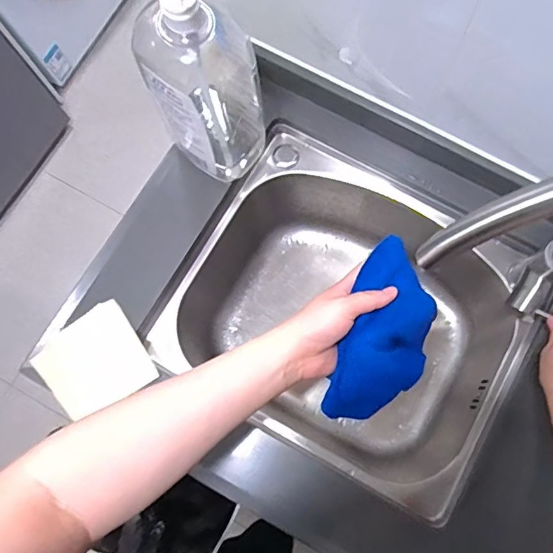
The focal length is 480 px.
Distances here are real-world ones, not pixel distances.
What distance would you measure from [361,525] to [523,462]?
0.714ft

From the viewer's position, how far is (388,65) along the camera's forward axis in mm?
832

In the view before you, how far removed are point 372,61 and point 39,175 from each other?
4.098ft

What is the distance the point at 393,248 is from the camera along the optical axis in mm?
490

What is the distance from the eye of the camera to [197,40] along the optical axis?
48.3 centimetres

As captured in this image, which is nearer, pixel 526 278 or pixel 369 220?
pixel 526 278

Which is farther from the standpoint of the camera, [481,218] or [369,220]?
[369,220]

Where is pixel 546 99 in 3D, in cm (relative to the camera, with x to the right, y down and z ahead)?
(49.5, -32.4, 86.5)

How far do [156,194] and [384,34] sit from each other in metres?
0.46

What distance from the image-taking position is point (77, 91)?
1.66 metres

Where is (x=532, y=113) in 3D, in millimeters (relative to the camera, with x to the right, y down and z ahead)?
(479, -305, 883)

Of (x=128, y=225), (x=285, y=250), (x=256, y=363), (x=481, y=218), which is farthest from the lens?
(x=285, y=250)

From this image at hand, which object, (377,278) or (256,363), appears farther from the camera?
(377,278)

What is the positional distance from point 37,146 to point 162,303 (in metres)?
1.36

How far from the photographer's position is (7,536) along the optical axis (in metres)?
0.30

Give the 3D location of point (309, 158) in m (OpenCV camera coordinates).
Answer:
(0.051, -0.177, 0.735)

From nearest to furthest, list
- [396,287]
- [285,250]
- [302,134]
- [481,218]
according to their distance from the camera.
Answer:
[481,218]
[396,287]
[302,134]
[285,250]

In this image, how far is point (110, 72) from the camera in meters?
1.63

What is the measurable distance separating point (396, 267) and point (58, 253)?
5.119 ft

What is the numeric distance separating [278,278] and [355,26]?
425 mm

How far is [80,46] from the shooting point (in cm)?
167.7

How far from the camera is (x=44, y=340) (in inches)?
25.22

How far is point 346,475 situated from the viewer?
23.97 inches
